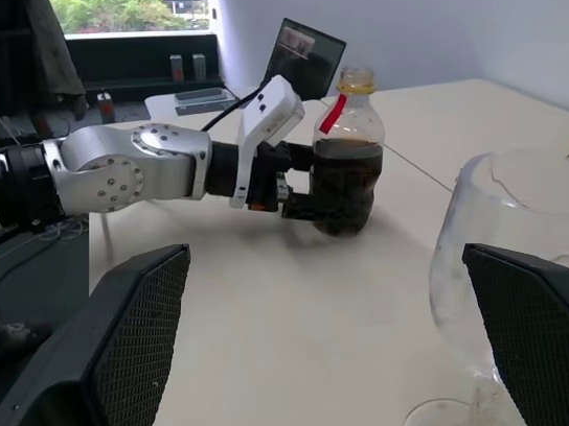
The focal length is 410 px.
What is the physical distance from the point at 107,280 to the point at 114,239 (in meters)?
0.35

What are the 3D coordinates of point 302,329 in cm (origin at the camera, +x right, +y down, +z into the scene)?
(1.4, 8.8, 31.1)

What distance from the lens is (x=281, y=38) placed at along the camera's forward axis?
3.118 feet

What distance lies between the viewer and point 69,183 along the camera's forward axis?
30.5 centimetres

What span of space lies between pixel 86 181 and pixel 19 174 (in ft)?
0.15

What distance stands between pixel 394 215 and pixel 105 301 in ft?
1.32

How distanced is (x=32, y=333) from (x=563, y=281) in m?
1.46

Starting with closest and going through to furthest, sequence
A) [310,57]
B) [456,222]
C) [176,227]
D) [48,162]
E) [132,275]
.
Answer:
[132,275] → [456,222] → [48,162] → [176,227] → [310,57]

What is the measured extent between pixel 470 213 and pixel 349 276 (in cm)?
22.1

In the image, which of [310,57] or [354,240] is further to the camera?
[310,57]

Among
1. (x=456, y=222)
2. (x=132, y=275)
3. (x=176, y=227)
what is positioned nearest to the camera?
(x=132, y=275)

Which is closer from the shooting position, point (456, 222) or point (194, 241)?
point (456, 222)

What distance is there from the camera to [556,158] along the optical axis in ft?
0.55

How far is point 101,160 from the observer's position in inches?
12.01

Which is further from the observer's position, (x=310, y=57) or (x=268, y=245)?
(x=310, y=57)

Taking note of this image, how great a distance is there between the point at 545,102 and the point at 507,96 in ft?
0.22

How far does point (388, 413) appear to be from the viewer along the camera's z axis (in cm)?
25.4

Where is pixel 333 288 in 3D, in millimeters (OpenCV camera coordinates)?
(41, 64, 348)

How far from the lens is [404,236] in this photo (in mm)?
413

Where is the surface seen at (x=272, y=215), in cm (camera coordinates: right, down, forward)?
(-1.2, 0.3, 43.6)

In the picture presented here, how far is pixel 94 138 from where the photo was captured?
314 mm

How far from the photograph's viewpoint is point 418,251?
393 mm

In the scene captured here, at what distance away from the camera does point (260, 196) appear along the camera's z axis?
370 millimetres
